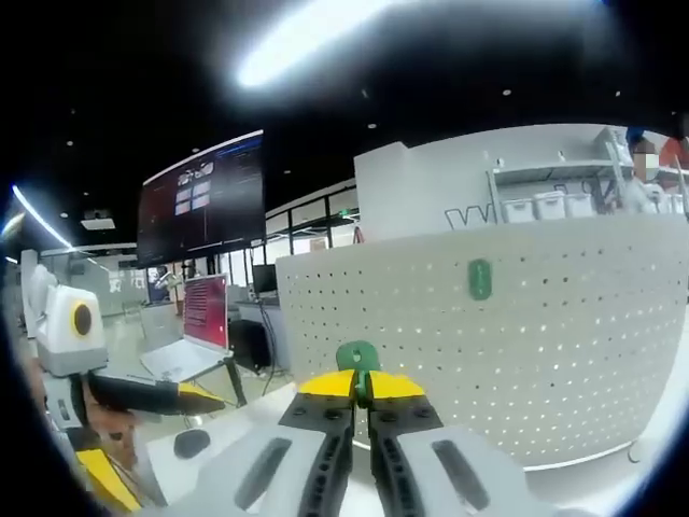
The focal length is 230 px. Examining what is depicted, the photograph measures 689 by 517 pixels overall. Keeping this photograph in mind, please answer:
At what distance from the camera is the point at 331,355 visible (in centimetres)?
35.3

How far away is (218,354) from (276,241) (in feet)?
16.572

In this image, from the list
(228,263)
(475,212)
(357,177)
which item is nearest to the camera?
(475,212)

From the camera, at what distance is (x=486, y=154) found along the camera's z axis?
1.767 m

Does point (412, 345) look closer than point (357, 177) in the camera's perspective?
Yes

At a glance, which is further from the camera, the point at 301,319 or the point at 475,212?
the point at 475,212

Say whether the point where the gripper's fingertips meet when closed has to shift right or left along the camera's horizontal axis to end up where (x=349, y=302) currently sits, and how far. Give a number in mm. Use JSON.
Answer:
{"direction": "left", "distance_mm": 24}

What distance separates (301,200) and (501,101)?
411.9 cm

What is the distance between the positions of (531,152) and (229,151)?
297.8cm

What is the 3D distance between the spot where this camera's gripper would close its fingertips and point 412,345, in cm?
16.5

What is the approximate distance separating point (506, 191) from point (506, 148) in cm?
61.1

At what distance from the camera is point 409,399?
75 millimetres

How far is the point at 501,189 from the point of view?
2.103m

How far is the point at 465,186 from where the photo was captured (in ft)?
8.012

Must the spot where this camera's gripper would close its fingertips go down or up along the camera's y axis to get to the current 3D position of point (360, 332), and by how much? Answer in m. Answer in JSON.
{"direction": "down", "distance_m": 0.042}

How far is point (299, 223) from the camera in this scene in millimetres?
4813

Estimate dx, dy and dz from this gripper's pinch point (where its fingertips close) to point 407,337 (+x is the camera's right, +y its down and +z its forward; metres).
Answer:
(0.052, 0.038, 0.150)

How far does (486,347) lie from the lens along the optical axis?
0.222 m

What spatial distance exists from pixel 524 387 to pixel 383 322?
211mm

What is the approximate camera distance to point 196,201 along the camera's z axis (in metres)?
0.556

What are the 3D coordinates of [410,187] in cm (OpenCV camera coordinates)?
(67.4, -98.7, 277.4)

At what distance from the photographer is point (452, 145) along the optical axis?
8.063ft

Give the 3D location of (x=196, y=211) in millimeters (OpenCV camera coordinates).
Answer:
(-495, -162, 556)

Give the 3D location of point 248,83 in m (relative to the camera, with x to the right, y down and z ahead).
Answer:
(-0.924, -1.518, 1.285)

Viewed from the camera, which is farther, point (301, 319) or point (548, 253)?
point (301, 319)

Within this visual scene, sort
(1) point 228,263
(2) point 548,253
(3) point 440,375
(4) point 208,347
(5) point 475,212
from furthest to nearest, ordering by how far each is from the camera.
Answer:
(1) point 228,263 > (5) point 475,212 > (4) point 208,347 > (3) point 440,375 > (2) point 548,253

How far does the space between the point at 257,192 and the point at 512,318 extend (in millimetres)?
615
